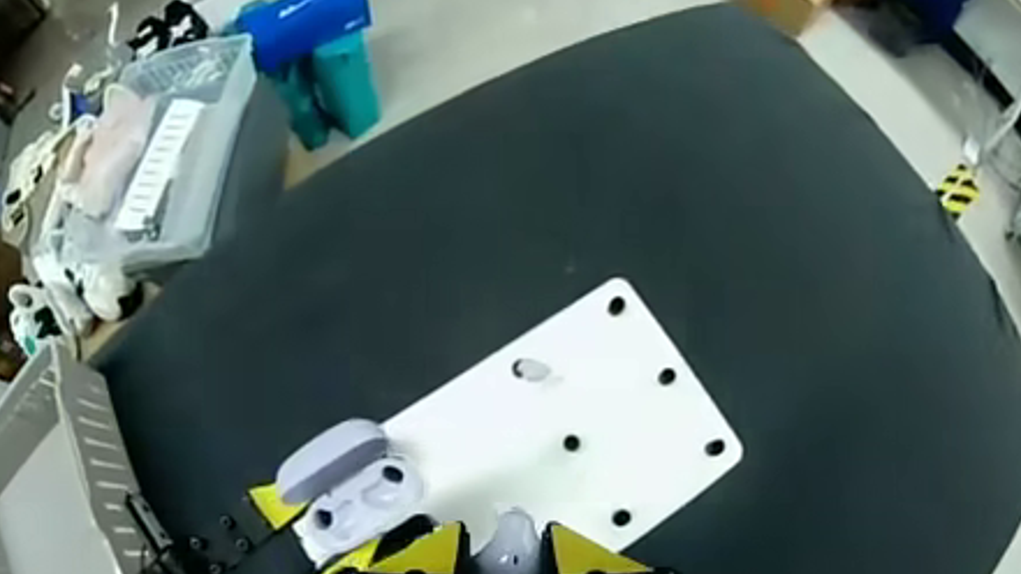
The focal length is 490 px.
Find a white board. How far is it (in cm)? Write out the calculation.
Position in the image: (485, 438)
Edge pixels: (502, 350), (626, 546)
Apparent size = sqrt((626 - 502)^2 + (546 - 350)^2) = 232 px
True size: about 15.9 cm
Distance from the camera = focal length * true size / apparent size = 490 * 15.9 / 232 = 33.6 cm
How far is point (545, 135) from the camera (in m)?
0.40
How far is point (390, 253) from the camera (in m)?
0.37
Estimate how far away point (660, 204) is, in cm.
37.2
